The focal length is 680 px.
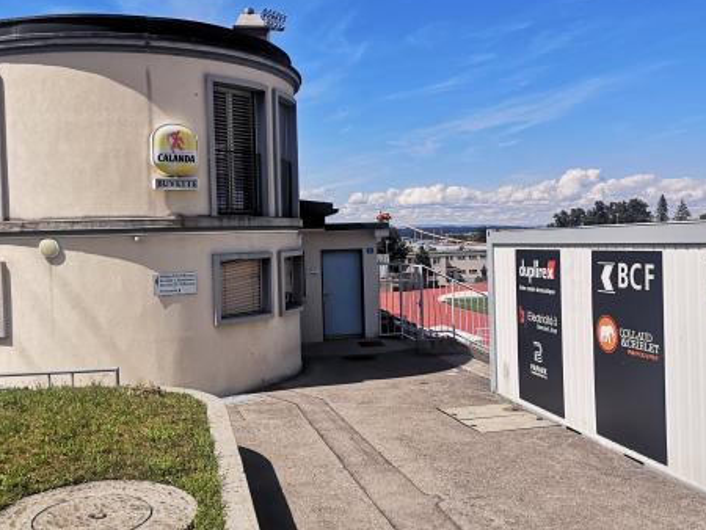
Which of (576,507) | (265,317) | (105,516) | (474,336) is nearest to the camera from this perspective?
(105,516)

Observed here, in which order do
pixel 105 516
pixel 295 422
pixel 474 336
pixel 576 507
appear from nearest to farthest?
pixel 105 516
pixel 576 507
pixel 295 422
pixel 474 336

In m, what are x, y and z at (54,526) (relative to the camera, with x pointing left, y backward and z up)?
(2.18, -4.85, -1.90)

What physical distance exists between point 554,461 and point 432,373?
5.21 m

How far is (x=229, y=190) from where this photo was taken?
12.0 metres

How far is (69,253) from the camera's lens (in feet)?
34.4

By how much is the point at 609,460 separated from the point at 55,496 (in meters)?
5.93

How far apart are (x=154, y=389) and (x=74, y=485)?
322cm

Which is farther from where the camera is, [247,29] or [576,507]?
[247,29]

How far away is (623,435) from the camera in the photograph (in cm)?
794

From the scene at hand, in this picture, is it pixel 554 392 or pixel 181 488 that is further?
pixel 554 392

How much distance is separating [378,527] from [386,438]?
280 cm

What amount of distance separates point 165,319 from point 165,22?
4.79 m

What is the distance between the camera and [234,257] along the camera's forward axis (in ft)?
38.3

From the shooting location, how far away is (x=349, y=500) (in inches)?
266

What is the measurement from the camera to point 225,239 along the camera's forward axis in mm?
11573

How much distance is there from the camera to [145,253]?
10.7 meters

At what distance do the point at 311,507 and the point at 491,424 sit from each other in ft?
12.2

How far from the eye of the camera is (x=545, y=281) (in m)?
9.44

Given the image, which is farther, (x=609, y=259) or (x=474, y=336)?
(x=474, y=336)

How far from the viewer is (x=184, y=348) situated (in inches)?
434

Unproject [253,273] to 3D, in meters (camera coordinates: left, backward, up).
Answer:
(1.85, -12.48, -0.16)

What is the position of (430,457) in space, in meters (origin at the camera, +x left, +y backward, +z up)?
(-0.91, -8.09, -2.27)
